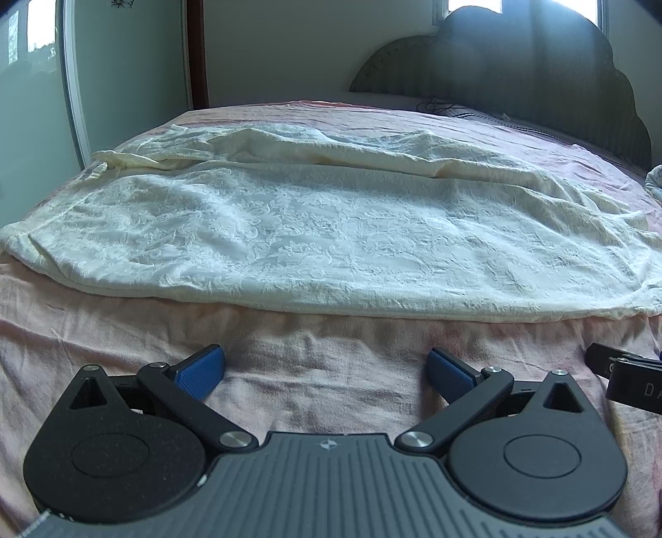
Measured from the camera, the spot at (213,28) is 107 cm away.
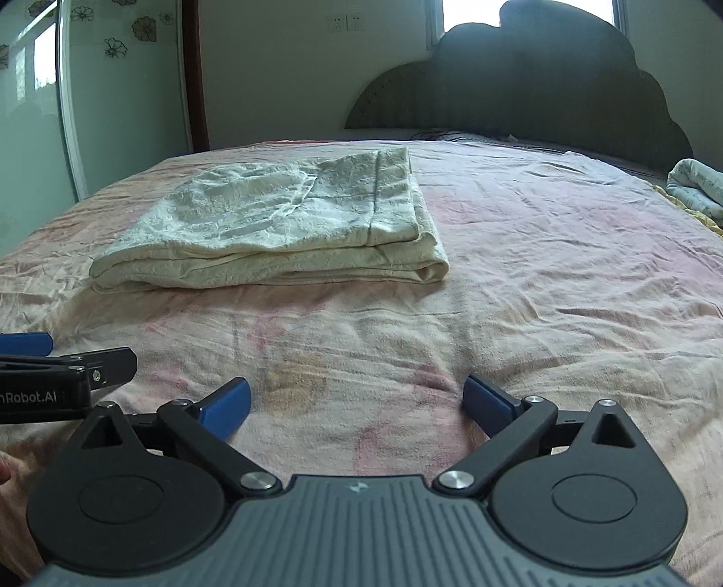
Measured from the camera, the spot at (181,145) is 132 cm away.
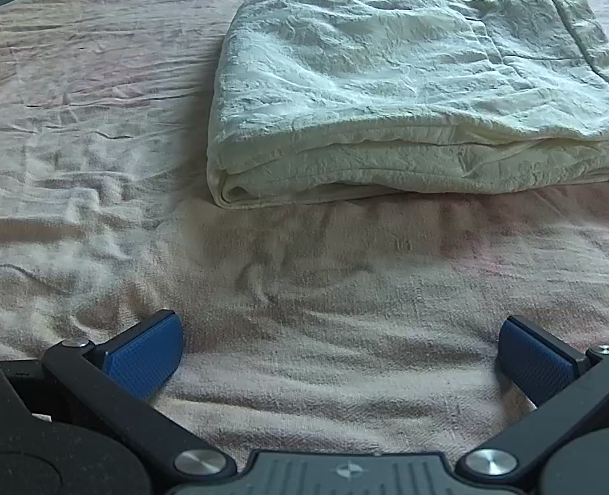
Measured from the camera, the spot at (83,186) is 20 cm away.
